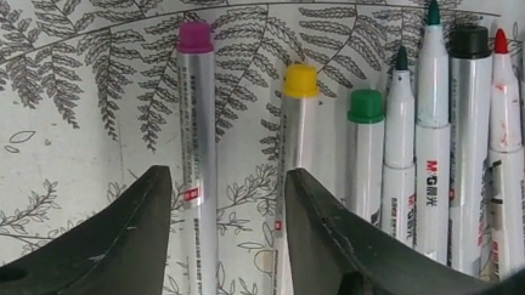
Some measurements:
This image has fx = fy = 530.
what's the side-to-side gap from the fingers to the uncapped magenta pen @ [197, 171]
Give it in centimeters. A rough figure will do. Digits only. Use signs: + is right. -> -1
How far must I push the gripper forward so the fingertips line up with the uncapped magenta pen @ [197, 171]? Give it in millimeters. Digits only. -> 13
